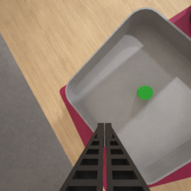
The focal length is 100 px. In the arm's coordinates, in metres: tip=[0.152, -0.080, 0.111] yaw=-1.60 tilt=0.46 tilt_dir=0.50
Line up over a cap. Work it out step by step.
Cap: at (144, 92)
Where the gripper would land: (119, 106)
Offset right in the image ~ 0.051 m
Offset up in the image ~ 0.032 m
Image right, in the arm's axes = (cos(yaw), sin(yaw)) = (cos(-1.60), sin(-1.60)) = (-0.029, -1.000)
Image up, in the arm's axes = (-sin(yaw), cos(yaw)) = (1.000, -0.029)
Move = offset right * image right + offset up * image up = 0.051 * (-0.029, -1.000) + 0.032 * (1.000, -0.029) = (0.031, -0.052) m
Target = tip + move = (0.152, -0.080) + (0.031, -0.052) = (0.183, -0.132) m
Distance to move = sqrt(0.031**2 + (-0.052)**2) = 0.061 m
Lined up to begin with (within 0.02 m)? 0.061 >= 0.02, so no
